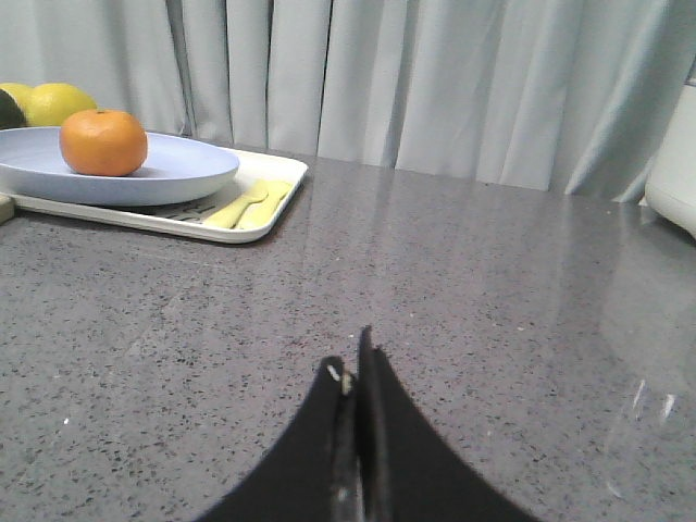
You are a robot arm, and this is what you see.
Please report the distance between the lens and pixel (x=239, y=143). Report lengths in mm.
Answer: roughly 767 millimetres
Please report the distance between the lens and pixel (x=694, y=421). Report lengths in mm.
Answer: roughly 286 millimetres
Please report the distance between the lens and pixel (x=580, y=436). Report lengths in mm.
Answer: roughly 262 millimetres
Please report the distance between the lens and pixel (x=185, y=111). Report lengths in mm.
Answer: roughly 750 millimetres
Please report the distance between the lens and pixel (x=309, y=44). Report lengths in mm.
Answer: roughly 700 millimetres
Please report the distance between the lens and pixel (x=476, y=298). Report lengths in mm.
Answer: roughly 390 millimetres
